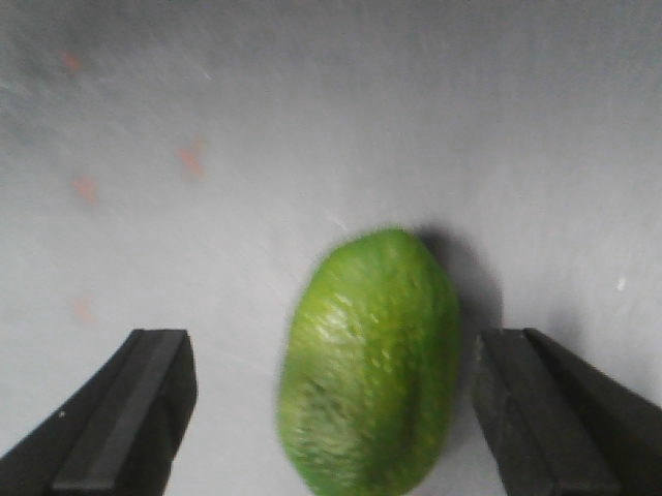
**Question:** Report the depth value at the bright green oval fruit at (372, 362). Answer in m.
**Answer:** 0.134

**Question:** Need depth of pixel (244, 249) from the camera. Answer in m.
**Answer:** 0.196

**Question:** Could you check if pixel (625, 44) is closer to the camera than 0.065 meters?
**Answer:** no

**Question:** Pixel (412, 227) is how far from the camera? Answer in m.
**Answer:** 0.174

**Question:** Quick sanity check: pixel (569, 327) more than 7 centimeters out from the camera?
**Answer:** yes

